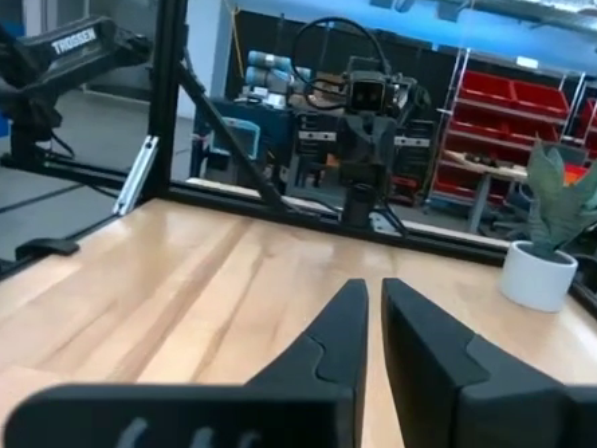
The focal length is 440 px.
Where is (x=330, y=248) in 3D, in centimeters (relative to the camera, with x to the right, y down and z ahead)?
(5.1, 3.9, 68.1)

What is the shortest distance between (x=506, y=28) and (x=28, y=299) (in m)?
4.39

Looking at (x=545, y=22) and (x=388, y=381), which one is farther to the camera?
(x=545, y=22)

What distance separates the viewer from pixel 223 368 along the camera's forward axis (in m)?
0.38

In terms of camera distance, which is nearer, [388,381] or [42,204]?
[388,381]

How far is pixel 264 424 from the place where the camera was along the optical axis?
0.119ft

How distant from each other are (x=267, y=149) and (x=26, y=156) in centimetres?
190.8

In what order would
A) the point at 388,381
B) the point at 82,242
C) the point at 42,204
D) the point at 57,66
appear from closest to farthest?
the point at 388,381
the point at 82,242
the point at 57,66
the point at 42,204

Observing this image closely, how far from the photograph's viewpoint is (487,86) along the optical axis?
3594 millimetres

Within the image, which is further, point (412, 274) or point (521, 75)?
point (521, 75)

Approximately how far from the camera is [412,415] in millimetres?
78

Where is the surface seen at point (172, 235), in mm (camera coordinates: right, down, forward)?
(-175, 16, 622)

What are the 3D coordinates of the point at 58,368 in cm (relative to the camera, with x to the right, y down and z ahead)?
(-18.3, 11.0, 34.3)

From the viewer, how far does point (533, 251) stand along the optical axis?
24.17 inches

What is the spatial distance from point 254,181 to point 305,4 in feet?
12.39

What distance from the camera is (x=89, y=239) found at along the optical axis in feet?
1.86

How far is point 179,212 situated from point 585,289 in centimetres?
66.0

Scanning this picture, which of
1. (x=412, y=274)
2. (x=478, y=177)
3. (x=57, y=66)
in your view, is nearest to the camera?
(x=412, y=274)

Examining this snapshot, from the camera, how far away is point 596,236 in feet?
11.17

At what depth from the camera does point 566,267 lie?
22.38 inches

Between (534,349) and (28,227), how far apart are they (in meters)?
2.55

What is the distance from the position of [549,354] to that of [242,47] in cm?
363.4

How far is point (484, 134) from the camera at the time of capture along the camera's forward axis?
361.1 centimetres
